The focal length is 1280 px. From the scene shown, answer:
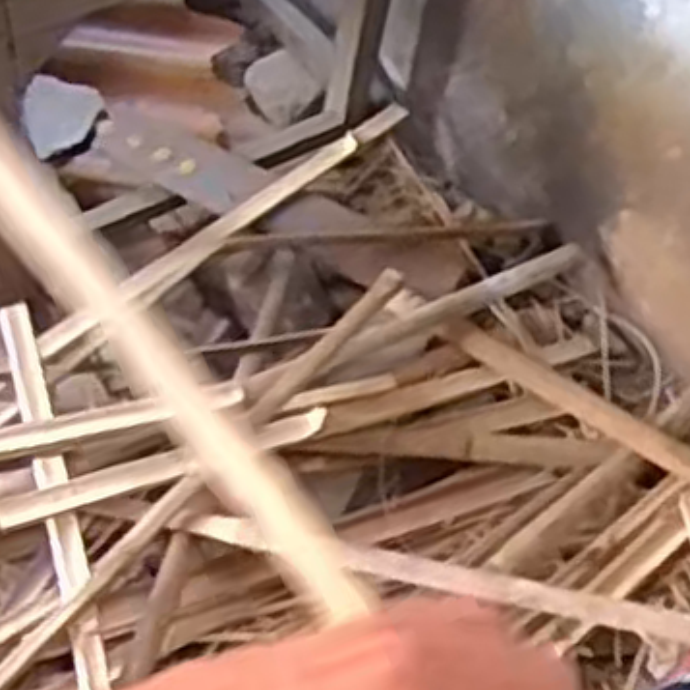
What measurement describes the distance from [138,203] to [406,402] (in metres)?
0.33

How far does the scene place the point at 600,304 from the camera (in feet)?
4.01

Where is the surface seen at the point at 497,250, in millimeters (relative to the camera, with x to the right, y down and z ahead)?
(149, -94, 1246)

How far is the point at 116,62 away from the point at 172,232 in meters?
0.26

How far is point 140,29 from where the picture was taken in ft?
4.52

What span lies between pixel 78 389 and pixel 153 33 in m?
0.47

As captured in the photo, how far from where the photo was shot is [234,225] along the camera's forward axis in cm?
118.1

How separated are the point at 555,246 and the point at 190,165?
360mm

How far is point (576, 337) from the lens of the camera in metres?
1.21

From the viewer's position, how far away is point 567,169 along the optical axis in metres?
1.18

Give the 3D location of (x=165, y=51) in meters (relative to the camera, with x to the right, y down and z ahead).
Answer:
(-0.198, -0.325, 1.380)

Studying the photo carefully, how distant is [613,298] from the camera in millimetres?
1215

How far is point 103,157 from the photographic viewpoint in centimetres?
128.8

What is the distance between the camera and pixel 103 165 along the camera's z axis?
130.2 cm

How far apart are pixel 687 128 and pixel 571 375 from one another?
0.870ft

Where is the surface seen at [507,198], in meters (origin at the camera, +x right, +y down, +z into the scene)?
(0.161, -0.147, 1.264)

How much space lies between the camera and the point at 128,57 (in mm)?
1388
